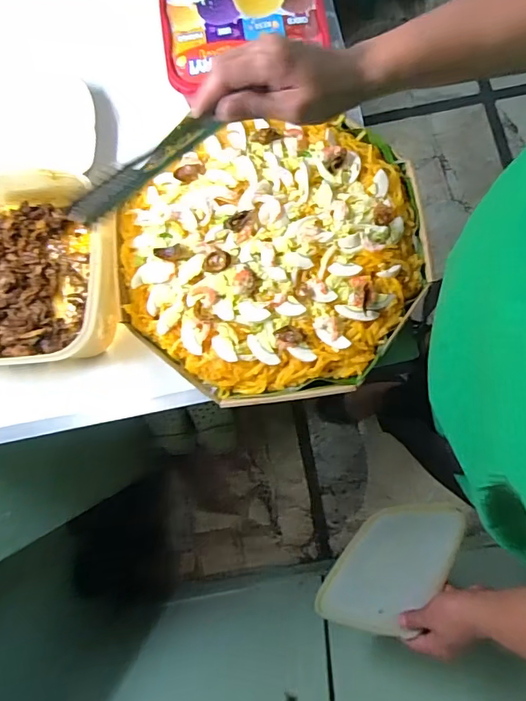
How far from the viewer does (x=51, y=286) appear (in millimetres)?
579

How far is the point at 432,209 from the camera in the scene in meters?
1.24

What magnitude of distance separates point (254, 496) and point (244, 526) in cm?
7.8

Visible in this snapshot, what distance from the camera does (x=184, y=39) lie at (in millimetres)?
523

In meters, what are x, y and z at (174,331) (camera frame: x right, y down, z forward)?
(-0.098, -0.026, 0.530)

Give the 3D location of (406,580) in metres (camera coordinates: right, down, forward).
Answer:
(0.196, 0.305, 0.654)

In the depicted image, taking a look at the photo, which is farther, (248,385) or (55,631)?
(55,631)

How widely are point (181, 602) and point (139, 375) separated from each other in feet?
2.61

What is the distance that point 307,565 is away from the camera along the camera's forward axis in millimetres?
1236

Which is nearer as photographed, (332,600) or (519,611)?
(519,611)

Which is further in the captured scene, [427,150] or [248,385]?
[427,150]

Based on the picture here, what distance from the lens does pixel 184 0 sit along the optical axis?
52.4 cm

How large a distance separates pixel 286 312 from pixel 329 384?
9.3 centimetres

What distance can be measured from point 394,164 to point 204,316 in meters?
0.29

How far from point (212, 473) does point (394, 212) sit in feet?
3.11

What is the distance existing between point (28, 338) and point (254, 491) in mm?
856

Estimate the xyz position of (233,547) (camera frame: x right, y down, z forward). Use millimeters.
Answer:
(-69, 495, 1264)

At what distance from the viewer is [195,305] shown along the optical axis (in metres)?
0.52

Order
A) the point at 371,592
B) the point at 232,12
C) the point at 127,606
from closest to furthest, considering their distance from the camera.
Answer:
the point at 232,12 < the point at 371,592 < the point at 127,606

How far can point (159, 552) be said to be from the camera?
123.9 centimetres

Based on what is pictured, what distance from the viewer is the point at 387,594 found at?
0.65 meters

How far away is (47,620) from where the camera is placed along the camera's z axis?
102.5cm

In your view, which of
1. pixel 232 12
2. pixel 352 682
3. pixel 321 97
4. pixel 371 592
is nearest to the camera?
pixel 321 97
